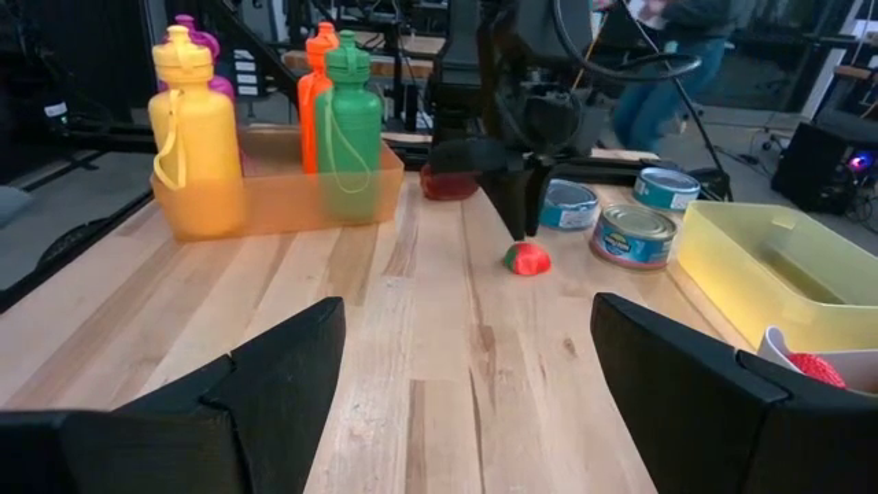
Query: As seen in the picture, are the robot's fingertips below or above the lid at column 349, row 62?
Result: below
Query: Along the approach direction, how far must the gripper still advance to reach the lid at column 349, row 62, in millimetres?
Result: 393 millimetres
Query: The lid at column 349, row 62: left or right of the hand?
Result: left
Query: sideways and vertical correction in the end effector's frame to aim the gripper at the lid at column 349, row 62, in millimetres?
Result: left: 101 millimetres / up: 70 millimetres
